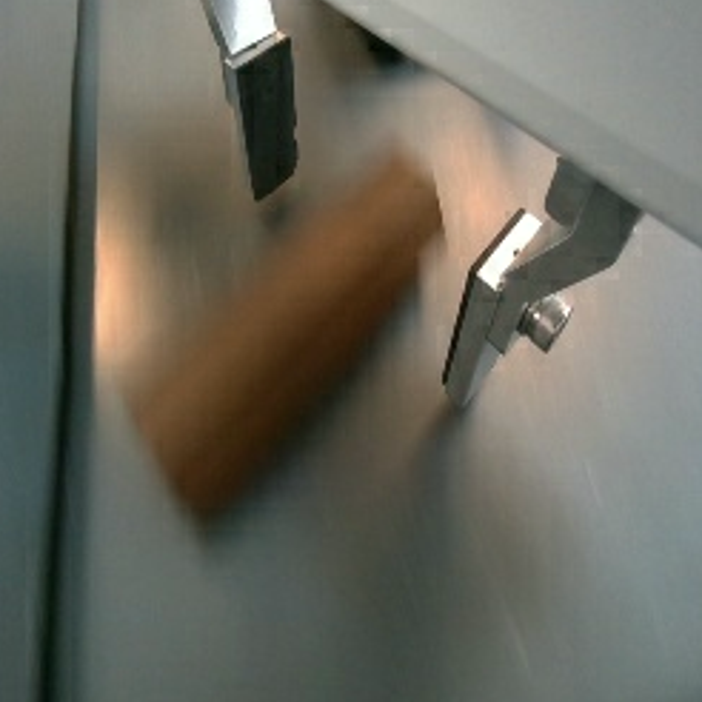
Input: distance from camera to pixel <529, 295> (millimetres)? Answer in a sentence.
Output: I'd estimate 102 mm.
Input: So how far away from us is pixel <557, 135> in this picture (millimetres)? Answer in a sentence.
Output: That's 68 mm.
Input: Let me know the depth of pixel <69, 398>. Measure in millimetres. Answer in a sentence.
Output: It's about 134 mm away.
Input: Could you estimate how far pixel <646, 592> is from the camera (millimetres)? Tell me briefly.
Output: Maybe 115 mm.
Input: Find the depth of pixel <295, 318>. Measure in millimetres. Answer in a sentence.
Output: The depth is 117 mm.
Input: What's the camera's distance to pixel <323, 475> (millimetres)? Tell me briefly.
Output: Depth: 126 mm.
